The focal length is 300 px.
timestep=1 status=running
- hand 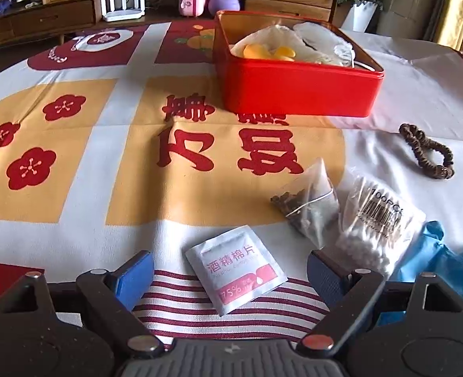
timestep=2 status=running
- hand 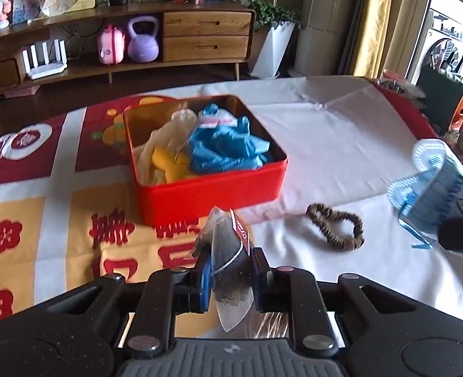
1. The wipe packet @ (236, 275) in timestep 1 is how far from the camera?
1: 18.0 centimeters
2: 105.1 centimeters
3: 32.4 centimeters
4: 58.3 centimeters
1
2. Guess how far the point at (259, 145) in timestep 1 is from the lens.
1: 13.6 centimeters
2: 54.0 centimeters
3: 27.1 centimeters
3
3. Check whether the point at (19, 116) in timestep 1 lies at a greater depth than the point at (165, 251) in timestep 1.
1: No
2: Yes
2
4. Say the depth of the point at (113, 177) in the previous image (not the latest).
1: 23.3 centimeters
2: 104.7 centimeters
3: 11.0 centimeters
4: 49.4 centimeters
1
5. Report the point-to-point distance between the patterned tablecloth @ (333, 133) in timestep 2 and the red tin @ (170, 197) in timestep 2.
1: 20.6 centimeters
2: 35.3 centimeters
2
